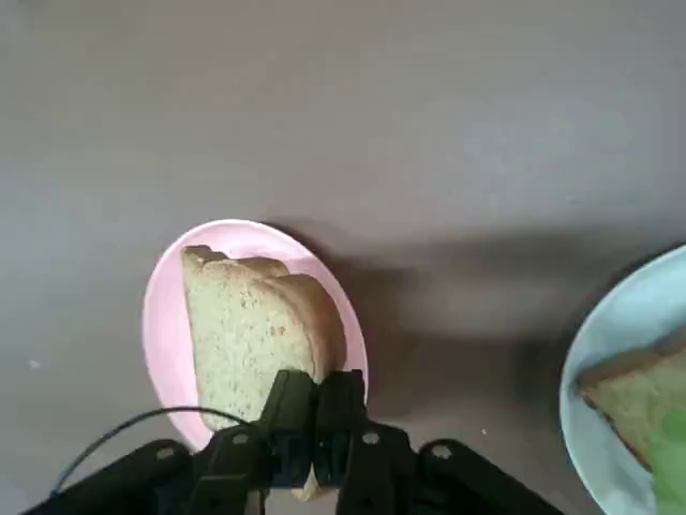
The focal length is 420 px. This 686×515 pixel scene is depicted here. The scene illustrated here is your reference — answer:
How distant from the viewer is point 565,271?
0.756ft

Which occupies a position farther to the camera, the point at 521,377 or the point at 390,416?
the point at 390,416

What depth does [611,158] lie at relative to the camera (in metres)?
0.21

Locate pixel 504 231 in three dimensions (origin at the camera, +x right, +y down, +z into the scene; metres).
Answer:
(0.092, -0.018, 0.241)

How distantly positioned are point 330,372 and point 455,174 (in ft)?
0.51

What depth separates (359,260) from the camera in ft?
0.92

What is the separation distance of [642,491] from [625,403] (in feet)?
0.18

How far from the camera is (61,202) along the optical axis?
0.41m

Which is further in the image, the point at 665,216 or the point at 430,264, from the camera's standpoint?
the point at 430,264

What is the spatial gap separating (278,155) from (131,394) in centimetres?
28.1

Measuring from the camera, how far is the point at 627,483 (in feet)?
0.72

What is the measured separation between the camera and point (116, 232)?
378mm

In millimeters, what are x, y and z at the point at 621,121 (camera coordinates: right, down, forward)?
(141, -72, 210)

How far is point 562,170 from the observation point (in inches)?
8.83

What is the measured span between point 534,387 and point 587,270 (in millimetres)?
76

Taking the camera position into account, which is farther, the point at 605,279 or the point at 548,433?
the point at 548,433

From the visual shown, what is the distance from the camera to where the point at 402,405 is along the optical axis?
0.927 ft

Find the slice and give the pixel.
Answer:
(252, 334)
